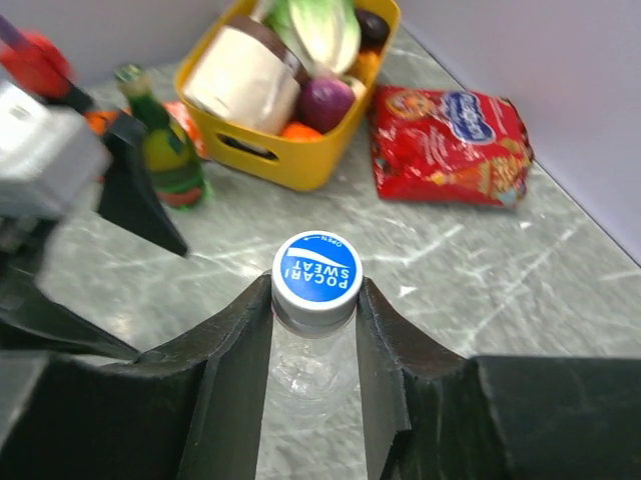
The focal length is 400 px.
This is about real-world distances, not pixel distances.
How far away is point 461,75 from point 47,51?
2.084ft

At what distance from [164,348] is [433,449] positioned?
2.29 inches

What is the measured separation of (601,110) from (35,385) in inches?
23.41

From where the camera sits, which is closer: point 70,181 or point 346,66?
point 70,181

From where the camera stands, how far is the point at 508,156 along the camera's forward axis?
498 mm

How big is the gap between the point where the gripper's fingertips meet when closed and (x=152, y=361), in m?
0.083

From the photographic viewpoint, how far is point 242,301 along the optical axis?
0.116 metres

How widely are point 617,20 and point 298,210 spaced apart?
0.413 meters

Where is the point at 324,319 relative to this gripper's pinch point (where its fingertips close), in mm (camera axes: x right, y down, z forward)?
(4, 7, -24)

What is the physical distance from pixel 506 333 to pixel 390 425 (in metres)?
0.445

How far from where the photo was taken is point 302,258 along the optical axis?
0.422ft

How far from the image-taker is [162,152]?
41.3 centimetres

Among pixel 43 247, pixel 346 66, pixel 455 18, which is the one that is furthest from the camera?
pixel 455 18

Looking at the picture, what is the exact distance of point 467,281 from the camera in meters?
0.480

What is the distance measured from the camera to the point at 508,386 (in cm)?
3.2

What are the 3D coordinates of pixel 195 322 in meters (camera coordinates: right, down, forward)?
(-0.147, 0.094, 0.437)

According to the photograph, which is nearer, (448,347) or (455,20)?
(448,347)

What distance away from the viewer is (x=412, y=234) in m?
0.507

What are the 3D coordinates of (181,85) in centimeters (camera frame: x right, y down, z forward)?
(-16.7, -17.4, 44.7)

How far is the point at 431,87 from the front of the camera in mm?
643

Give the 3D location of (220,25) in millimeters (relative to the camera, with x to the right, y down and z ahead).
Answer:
(-136, -270, 496)

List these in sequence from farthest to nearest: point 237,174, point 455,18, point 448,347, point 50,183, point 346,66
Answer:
point 455,18
point 237,174
point 346,66
point 448,347
point 50,183

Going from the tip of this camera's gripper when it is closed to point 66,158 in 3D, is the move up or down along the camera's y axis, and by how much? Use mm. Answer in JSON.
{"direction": "up", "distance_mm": 51}

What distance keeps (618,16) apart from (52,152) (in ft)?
1.759

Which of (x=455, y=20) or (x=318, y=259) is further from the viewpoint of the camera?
(x=455, y=20)

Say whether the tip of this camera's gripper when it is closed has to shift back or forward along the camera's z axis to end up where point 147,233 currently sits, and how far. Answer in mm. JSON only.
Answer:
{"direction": "forward", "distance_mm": 156}

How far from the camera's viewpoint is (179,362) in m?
0.071
